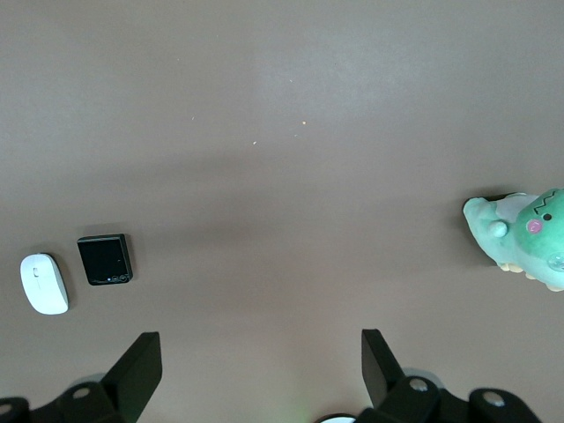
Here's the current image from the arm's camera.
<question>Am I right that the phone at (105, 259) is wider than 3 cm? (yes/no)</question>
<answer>yes</answer>
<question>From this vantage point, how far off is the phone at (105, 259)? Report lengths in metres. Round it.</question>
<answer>roughly 0.55 m</answer>
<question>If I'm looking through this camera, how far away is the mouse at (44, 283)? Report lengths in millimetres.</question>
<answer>roughly 552 mm</answer>
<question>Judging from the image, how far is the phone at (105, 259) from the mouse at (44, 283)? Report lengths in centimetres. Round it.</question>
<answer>roughly 11 cm</answer>
